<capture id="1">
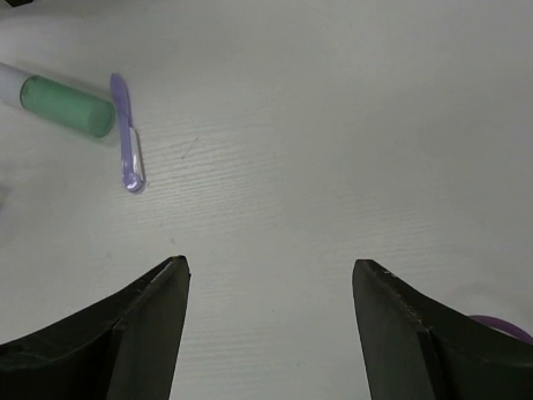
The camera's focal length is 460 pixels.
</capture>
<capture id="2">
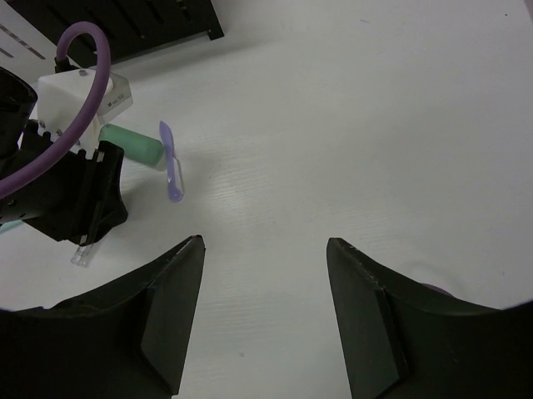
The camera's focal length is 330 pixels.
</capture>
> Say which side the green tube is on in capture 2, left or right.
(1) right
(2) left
2
